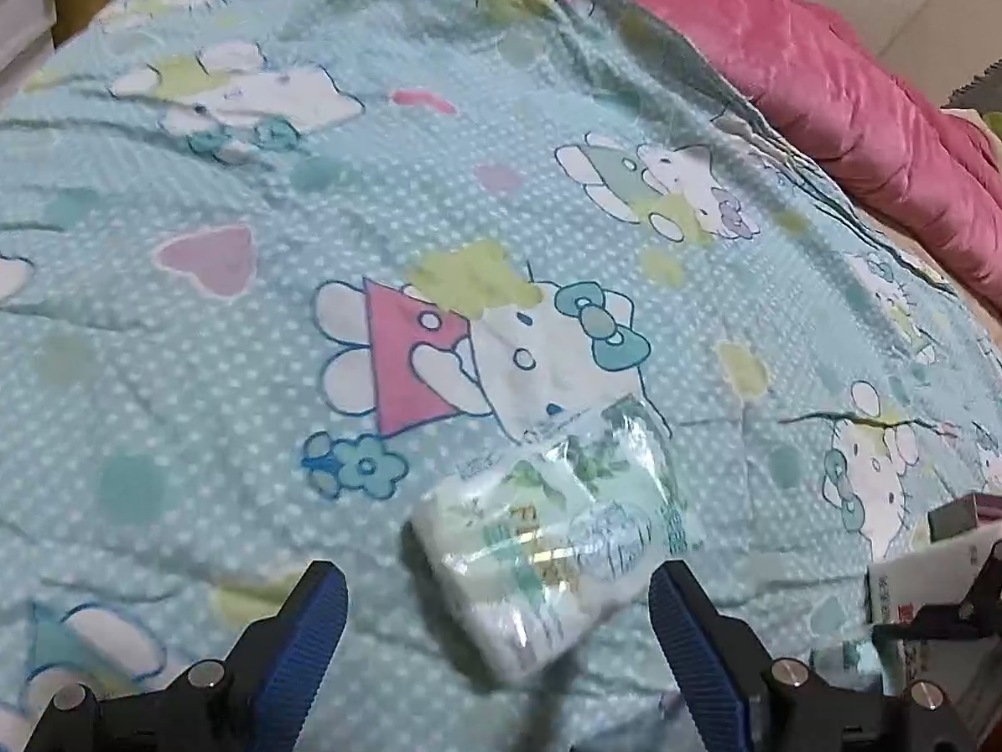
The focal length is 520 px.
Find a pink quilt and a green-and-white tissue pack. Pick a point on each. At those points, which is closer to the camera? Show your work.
Pink quilt: at (884, 97), depth ≈ 34.6 cm
Green-and-white tissue pack: at (557, 543), depth ≈ 12.9 cm
Compare the depths: 12.9 < 34.6
Closer: green-and-white tissue pack
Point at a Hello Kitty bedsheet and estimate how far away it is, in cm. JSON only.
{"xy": [255, 315], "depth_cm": 14.1}
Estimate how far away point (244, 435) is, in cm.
12.9
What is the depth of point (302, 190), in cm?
16.3
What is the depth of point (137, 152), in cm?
14.4
